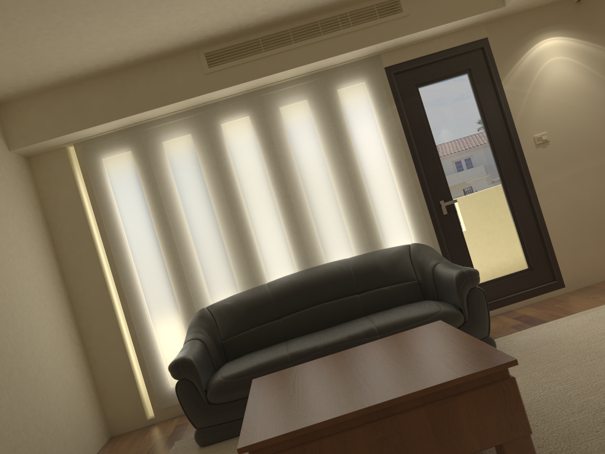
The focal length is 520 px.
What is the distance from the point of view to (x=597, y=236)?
484 centimetres

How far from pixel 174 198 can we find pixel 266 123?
1065 mm

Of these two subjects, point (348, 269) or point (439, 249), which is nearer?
point (348, 269)

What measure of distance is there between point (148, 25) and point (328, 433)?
3097 millimetres

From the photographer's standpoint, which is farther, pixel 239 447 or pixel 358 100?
pixel 358 100

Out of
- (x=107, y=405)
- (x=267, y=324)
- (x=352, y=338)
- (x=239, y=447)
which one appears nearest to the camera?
(x=239, y=447)

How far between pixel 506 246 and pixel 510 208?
36cm

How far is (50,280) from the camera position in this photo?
14.5ft

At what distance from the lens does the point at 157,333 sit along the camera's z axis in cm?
466

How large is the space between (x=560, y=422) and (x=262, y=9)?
346cm

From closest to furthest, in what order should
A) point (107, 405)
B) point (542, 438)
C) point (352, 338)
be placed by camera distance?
1. point (542, 438)
2. point (352, 338)
3. point (107, 405)

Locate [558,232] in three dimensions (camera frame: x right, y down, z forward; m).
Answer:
(2.36, 0.05, 4.83)

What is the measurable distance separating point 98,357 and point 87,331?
25 cm

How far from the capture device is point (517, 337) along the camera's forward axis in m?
3.95

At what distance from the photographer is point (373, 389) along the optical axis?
229 centimetres

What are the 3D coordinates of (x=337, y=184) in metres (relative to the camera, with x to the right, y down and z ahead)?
(0.32, -0.38, 4.75)

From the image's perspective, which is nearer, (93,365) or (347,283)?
(347,283)

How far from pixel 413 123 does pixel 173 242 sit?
2431 millimetres

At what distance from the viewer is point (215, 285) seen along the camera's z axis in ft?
15.4

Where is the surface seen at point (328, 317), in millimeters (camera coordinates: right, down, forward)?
(209, 738, 4264)

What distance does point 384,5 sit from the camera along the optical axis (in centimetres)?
460

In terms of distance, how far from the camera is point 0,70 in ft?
12.5

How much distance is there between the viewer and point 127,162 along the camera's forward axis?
4.69 metres
